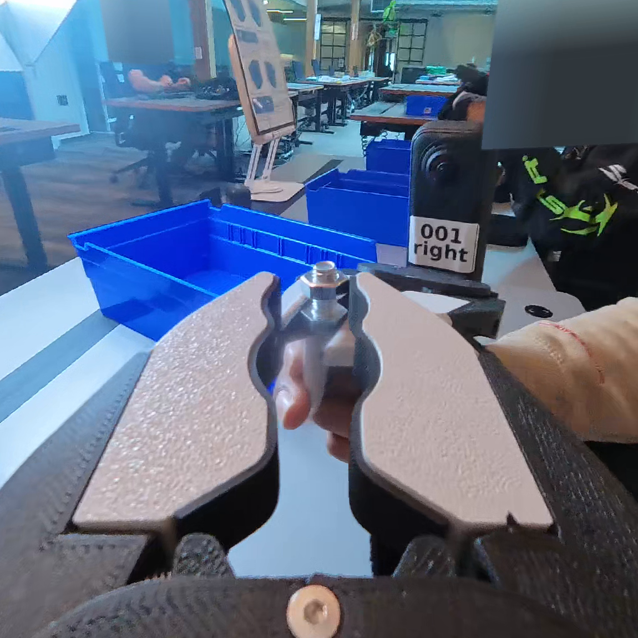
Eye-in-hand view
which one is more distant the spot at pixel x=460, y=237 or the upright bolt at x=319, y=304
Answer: the spot at pixel x=460, y=237
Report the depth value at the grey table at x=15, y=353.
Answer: about 18.7 inches
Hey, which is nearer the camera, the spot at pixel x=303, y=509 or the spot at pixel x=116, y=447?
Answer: the spot at pixel x=116, y=447
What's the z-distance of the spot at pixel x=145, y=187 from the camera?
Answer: about 156.3 inches
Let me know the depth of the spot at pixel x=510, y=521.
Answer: about 2.5 inches
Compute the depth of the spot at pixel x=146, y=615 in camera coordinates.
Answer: about 2.0 inches
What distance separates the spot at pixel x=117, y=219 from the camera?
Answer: about 125.7 inches
